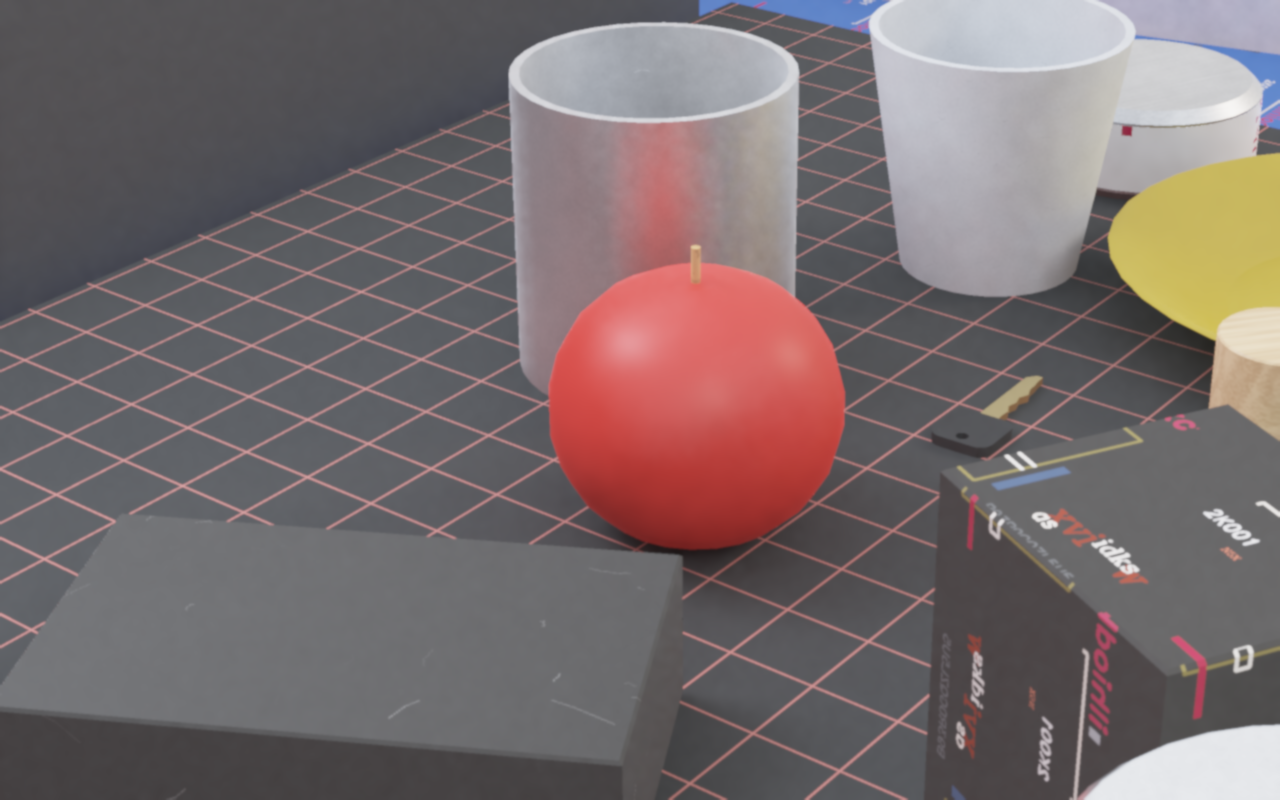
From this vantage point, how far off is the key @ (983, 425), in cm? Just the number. 73
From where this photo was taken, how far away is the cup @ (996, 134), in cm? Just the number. 78
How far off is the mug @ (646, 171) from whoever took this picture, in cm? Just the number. 71
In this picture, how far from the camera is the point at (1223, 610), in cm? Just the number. 42
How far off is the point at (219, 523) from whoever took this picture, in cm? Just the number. 61
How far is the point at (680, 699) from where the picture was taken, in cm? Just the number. 61
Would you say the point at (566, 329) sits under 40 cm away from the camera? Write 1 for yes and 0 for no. 0
